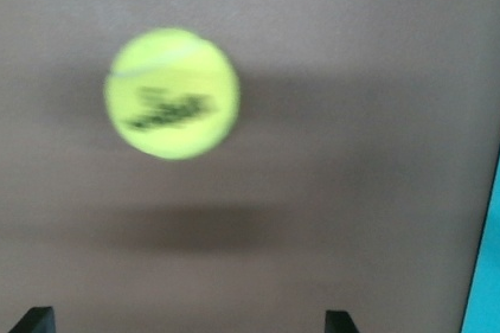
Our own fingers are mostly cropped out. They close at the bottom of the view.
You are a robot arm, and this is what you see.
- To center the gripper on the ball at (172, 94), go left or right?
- Looks like left.
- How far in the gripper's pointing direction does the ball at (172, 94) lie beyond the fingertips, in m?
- 0.055 m along the approach axis.
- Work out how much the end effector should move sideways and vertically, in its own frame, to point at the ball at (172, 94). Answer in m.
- The gripper should go 0.012 m left and 0.081 m up.
